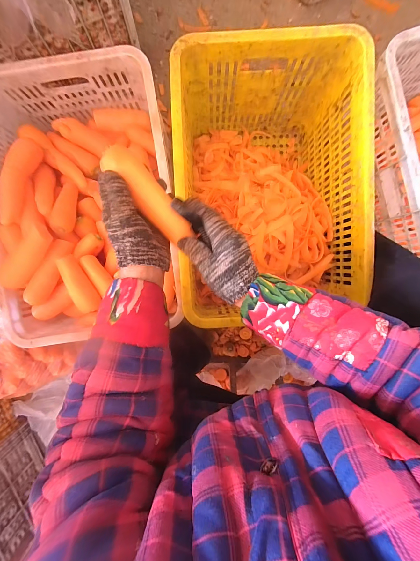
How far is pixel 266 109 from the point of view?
604 millimetres

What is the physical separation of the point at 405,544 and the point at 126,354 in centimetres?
23.3

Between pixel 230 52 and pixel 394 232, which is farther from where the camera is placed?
pixel 394 232

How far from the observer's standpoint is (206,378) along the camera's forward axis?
2.398ft

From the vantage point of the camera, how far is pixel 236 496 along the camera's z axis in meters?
0.161

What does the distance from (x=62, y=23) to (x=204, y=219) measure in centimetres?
56.7

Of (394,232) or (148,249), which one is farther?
(394,232)

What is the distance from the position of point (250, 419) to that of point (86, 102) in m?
0.690

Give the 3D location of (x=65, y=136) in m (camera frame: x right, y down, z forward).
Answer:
(-0.333, -0.333, 0.537)

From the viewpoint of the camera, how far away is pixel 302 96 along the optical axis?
0.561 metres

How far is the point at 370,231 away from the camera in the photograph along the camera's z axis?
0.430 meters

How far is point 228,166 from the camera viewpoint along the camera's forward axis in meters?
0.614

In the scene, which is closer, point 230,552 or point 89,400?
point 230,552

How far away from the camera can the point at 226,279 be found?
275 mm

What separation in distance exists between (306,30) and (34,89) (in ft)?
1.745

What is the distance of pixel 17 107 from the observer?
0.508 metres

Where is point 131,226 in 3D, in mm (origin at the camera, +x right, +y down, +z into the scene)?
(-85, -59, 251)

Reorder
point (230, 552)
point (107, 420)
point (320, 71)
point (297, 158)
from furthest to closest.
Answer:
1. point (297, 158)
2. point (320, 71)
3. point (107, 420)
4. point (230, 552)

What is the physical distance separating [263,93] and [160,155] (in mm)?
317

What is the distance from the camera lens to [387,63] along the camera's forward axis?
429 mm

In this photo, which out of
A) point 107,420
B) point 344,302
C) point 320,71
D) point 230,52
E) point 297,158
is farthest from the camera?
point 297,158

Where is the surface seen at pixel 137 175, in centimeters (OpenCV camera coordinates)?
(-8.2, -11.8, 26.3)

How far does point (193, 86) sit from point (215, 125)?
0.519ft
